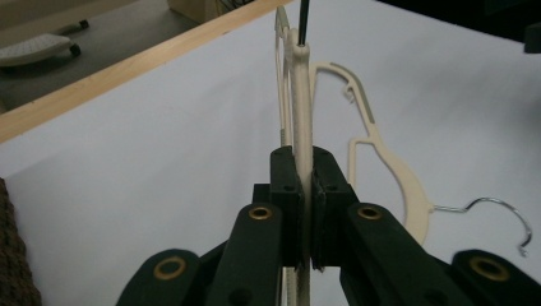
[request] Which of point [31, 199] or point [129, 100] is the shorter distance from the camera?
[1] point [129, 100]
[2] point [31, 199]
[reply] 2
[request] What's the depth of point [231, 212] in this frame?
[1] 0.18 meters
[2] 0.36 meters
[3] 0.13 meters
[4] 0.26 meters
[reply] 4
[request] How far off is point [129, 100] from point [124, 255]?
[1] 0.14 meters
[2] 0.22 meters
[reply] 2
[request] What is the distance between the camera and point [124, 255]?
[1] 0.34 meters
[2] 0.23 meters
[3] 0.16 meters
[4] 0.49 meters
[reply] 2
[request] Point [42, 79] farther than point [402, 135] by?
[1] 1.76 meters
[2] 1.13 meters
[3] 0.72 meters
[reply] 2
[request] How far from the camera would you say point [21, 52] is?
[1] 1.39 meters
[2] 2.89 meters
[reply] 1
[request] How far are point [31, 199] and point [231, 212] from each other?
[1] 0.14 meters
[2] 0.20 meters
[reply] 2
